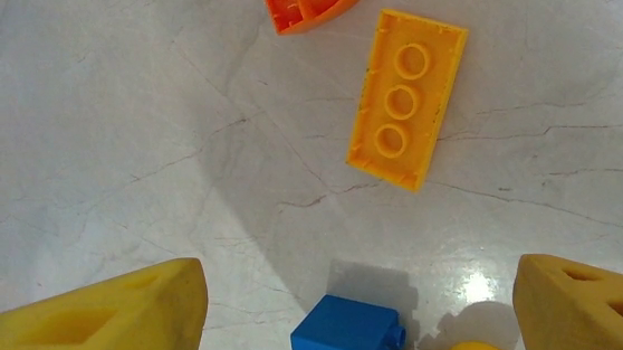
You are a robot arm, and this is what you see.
left or right from the jaws to the yellow brick near (405, 98)	right
fingertip offset to the blue brick near (346, 337)	0 inches to the left, 4 inches down, 2 inches forward
jaw tips to the yellow brick near (405, 98) forward along the tool axis	3 inches
